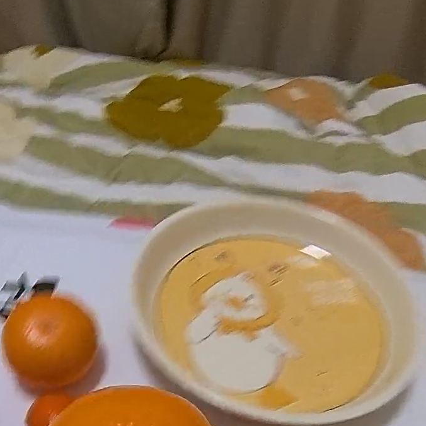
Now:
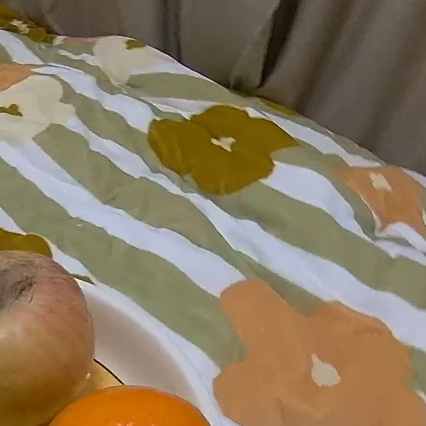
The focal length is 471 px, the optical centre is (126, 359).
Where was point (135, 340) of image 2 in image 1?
[301, 217]
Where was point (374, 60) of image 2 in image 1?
out of view
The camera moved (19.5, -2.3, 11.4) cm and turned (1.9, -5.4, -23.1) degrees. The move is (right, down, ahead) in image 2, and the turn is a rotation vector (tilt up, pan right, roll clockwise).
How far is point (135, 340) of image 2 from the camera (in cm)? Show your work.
Match in image 1: (301, 217)
Lens distortion: too large to triangulate
Depth by eye: about 21.3 cm
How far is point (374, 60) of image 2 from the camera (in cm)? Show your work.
Match in image 1: out of view, so can't triangulate
Depth by eye: about 78.7 cm
